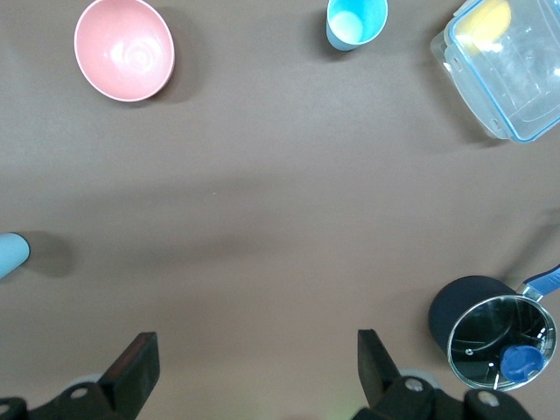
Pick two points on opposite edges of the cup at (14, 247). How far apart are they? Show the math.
Actual size ≈ 6.1 cm
Edge pixels: (14, 233), (14, 269)
Apparent size = 269 − 233 = 36 px
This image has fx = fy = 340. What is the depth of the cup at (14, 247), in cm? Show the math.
Depth = focal length × actual size ÷ apparent size = 340 × 6.1 ÷ 36 = 57.6 cm
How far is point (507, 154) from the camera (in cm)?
54.2
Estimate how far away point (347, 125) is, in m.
0.532
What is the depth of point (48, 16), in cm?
49.5
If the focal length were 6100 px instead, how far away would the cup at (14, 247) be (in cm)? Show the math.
Depth = focal length × actual size ÷ apparent size = 6100 × 6.1 ÷ 36 = 1033.6 cm
